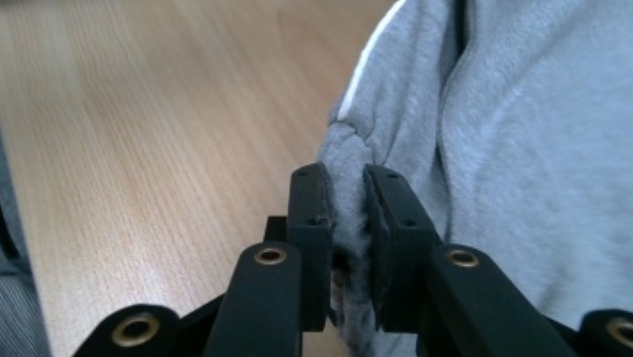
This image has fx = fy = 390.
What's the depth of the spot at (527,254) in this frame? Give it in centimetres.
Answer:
12.8
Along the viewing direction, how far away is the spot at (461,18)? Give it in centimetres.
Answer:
16.9
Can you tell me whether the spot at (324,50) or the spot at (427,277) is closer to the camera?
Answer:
spot at (427,277)
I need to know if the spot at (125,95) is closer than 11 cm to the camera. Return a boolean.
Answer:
False
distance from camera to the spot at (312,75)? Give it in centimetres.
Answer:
18.8
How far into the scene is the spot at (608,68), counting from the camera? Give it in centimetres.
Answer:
18.0
